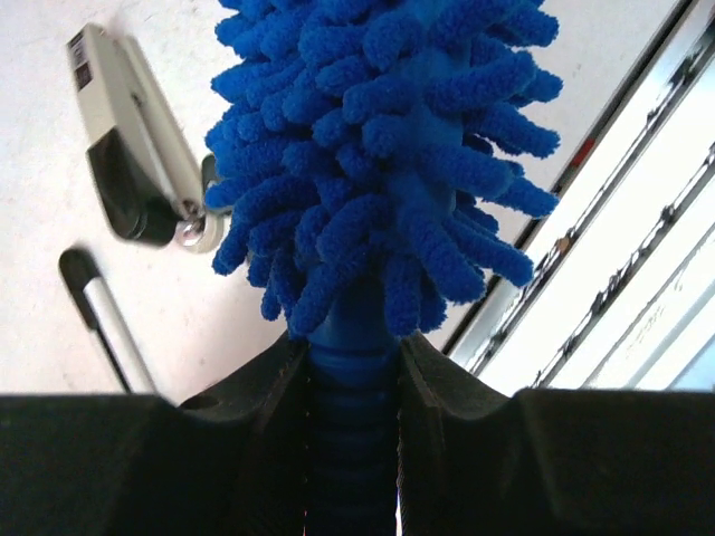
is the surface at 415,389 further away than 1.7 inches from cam Yes
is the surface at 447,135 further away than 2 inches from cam Yes
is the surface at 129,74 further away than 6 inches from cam Yes
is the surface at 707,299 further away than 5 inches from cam Yes
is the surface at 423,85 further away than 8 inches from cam No
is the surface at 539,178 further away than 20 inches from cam No
